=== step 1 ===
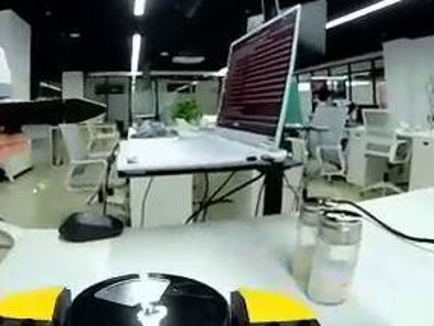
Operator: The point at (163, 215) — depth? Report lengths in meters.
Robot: 1.97 m.
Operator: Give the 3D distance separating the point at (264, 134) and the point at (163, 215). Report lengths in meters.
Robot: 1.54 m.
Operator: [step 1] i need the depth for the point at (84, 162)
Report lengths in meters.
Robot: 2.40 m.
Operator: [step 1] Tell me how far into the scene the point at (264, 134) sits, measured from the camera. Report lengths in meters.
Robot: 0.54 m.
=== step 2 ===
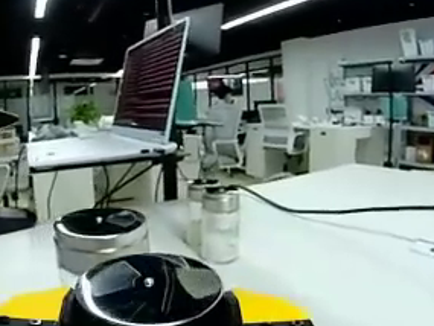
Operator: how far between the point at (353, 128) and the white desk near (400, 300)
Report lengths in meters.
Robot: 3.43 m.
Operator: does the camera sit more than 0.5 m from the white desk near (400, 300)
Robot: No.
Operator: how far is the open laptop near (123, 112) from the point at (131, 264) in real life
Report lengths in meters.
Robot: 0.72 m.
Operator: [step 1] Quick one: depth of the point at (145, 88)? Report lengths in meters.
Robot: 4.96 m.
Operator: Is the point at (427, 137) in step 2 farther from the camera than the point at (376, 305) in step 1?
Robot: Yes.
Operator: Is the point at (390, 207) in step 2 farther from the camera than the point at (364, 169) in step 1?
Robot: No.
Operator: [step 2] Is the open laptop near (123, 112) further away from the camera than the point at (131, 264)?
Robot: Yes.
